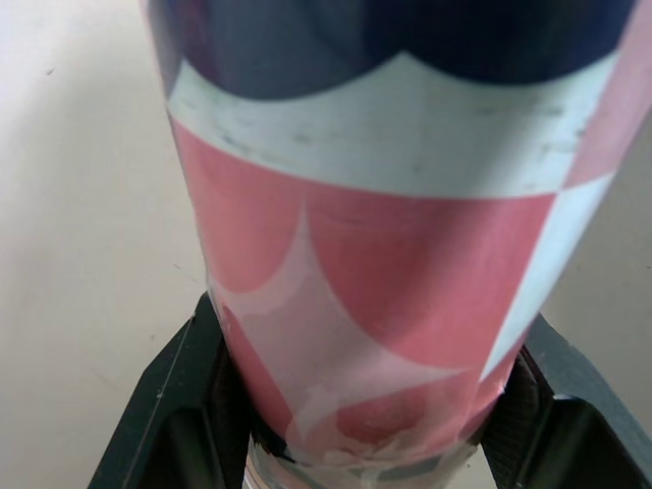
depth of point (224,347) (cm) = 6.6
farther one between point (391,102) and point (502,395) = point (502,395)
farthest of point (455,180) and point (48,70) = point (48,70)
